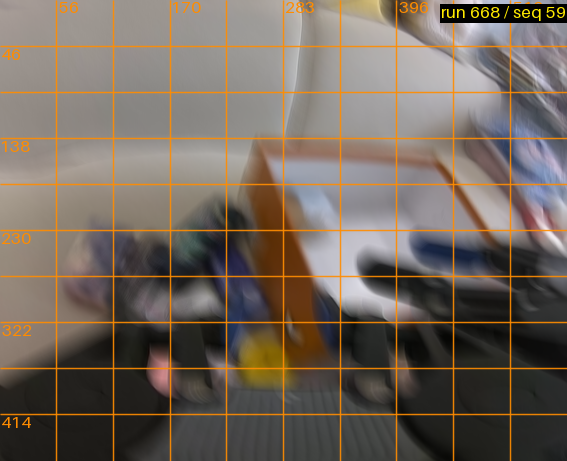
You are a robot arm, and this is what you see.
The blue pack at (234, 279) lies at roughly 307mm from the camera.
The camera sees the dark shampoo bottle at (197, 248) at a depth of 281mm.
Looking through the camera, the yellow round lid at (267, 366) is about 258mm away.
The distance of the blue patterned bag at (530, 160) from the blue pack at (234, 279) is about 812mm.
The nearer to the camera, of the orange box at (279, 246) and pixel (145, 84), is the orange box at (279, 246).
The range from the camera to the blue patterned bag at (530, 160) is 614mm.
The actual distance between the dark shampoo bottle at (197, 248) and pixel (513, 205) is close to 796mm.
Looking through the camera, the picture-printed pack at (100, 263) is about 259mm away.
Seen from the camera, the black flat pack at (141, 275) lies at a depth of 273mm.
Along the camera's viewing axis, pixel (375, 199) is 424mm out.
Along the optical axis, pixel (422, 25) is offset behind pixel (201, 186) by 116mm.
